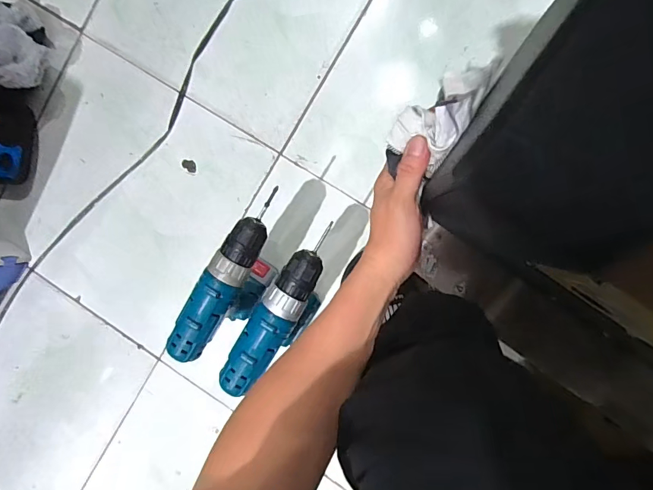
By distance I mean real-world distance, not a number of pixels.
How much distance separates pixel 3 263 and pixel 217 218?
369 millimetres

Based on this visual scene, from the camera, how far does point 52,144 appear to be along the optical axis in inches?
27.13

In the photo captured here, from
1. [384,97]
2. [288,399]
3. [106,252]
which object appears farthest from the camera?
[106,252]

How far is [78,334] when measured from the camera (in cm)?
70.1

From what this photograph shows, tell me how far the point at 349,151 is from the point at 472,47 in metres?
0.224

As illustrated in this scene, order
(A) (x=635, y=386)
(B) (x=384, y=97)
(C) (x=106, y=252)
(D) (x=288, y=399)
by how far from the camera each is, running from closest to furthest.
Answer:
(D) (x=288, y=399) → (A) (x=635, y=386) → (B) (x=384, y=97) → (C) (x=106, y=252)

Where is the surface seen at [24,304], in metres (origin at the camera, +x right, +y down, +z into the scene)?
(-0.545, 0.106, 0.712)

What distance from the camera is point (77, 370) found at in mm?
713

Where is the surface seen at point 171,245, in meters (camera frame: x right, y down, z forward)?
(-0.256, 0.001, 0.664)

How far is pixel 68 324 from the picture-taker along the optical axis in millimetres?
703

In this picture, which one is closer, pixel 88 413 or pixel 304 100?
pixel 304 100

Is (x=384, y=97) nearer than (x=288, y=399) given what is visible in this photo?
No

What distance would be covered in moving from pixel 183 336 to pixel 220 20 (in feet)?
1.620

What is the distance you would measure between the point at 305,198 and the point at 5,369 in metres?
0.631

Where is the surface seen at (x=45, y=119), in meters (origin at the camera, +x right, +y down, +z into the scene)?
(-0.485, -0.216, 0.684)

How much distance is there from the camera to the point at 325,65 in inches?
24.80

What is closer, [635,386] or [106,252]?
[635,386]

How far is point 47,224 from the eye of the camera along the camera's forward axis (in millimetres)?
697

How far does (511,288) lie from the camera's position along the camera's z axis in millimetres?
488

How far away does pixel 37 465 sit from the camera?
28.54 inches

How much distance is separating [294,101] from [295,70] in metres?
0.046

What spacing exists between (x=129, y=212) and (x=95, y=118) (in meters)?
0.173

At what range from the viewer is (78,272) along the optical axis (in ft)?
2.257
